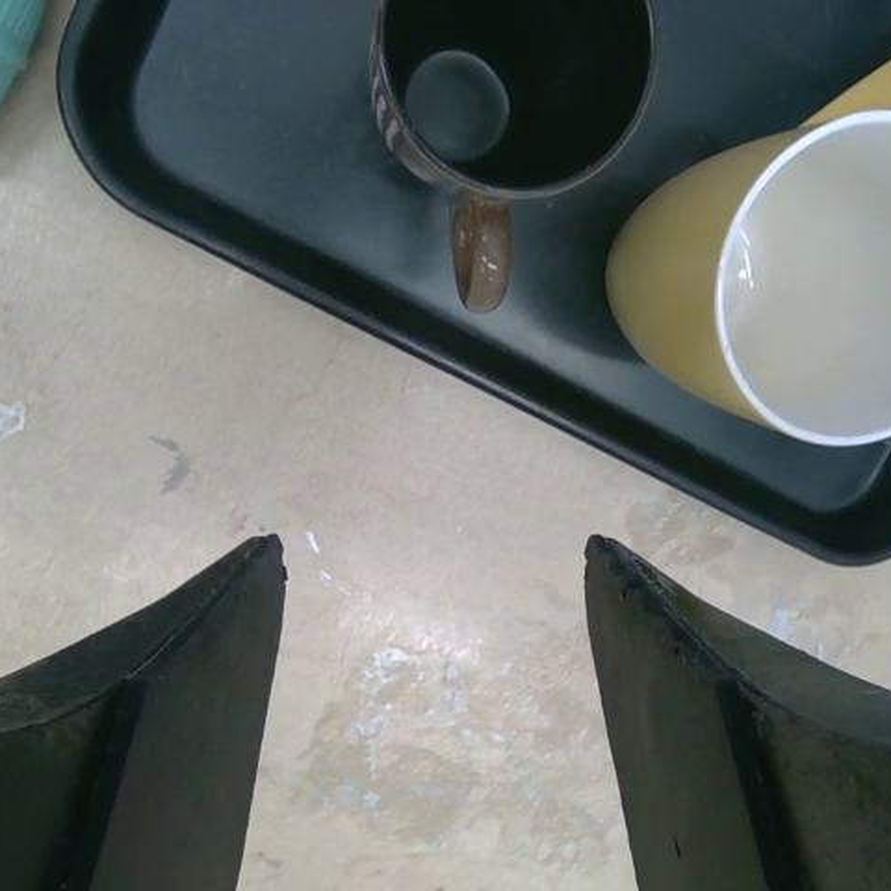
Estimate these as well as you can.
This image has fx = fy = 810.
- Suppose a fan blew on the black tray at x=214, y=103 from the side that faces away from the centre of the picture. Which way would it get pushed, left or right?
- right
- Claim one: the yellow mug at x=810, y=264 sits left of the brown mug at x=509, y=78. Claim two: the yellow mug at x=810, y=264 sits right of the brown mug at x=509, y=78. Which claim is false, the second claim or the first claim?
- the first claim
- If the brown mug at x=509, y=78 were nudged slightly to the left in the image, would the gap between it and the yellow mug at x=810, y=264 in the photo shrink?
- no
